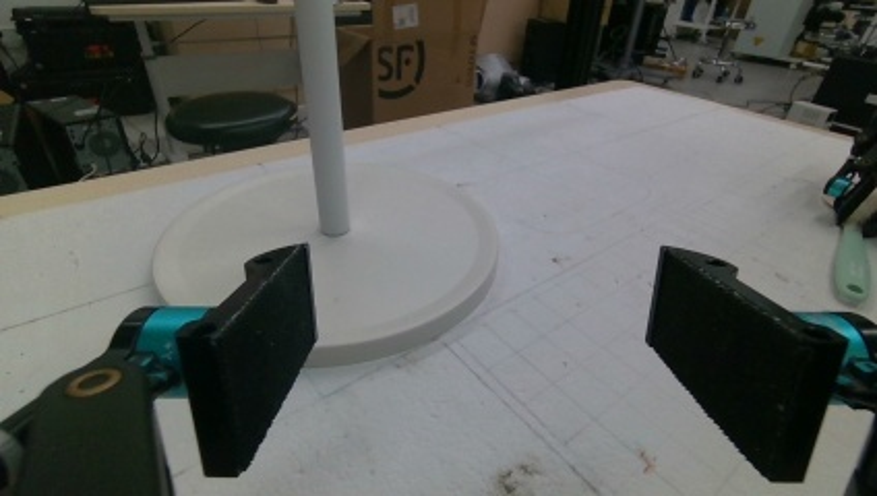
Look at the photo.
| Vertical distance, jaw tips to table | 0.10 m. |
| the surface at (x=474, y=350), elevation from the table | 0.00 m. |
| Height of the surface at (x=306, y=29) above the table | 0.13 m. |
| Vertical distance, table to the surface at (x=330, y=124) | 0.08 m. |
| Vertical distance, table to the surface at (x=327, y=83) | 0.11 m. |
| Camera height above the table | 0.16 m. |
